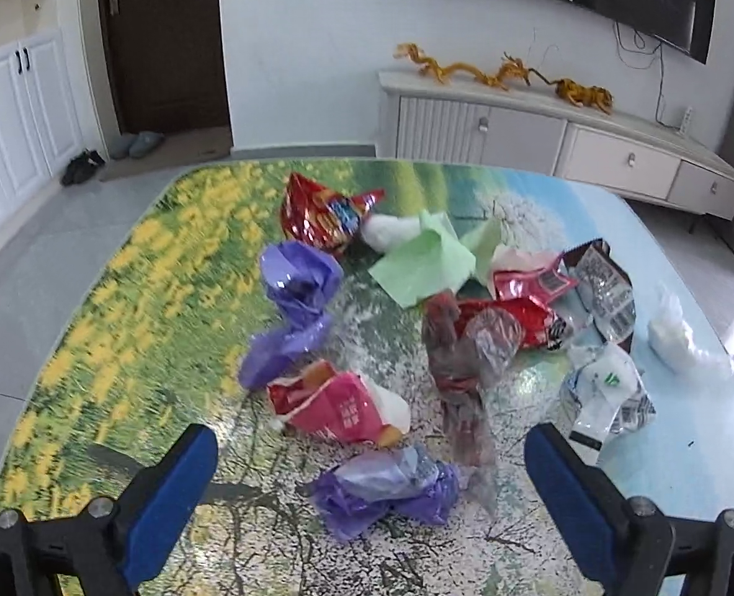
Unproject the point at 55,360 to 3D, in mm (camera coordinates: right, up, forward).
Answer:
(-240, -44, 218)

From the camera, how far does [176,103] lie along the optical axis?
1.756 metres

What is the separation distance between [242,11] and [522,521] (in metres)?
1.543

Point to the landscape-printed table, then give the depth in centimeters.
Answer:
(161, 296), 26.9 centimeters

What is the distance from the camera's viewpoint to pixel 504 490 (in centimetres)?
16.7

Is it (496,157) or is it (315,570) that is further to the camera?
(496,157)

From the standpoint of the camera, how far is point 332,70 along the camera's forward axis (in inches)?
47.67

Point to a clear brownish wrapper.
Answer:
[465,376]

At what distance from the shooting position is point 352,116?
134.2cm

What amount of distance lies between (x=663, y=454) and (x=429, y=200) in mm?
305

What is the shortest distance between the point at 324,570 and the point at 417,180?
37.1 cm

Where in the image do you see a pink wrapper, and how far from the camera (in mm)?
[340, 404], 176 mm

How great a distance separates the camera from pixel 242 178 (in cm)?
40.9

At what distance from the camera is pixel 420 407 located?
0.673 feet

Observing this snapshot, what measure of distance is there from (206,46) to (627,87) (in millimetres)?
2019

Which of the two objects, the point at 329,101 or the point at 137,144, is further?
the point at 137,144

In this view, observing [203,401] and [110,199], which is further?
[110,199]

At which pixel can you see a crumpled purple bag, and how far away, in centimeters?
[384, 488], 14.5 centimeters

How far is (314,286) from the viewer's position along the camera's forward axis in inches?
8.48

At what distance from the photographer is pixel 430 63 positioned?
1.092 m

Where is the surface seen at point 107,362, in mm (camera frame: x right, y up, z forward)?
(-182, -43, 220)
